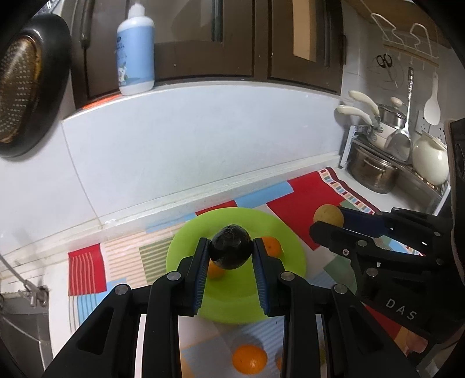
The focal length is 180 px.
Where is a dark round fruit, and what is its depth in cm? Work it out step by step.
Pixel: (231, 247)
Endpoints: (214, 262), (247, 232)
Size in pixels = √((247 - 214)² + (262 - 232)²) = 45 px
Actual size ≈ 2.8 cm
Depth = focal length × actual size / size in pixels = 180 × 2.8 / 45 = 11.2 cm
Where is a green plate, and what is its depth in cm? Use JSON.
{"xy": [230, 297], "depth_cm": 22.2}
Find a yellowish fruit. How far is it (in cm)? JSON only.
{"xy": [328, 213], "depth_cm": 12.9}
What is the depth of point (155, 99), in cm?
21.4
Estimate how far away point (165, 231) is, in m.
0.310
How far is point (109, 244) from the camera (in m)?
0.269
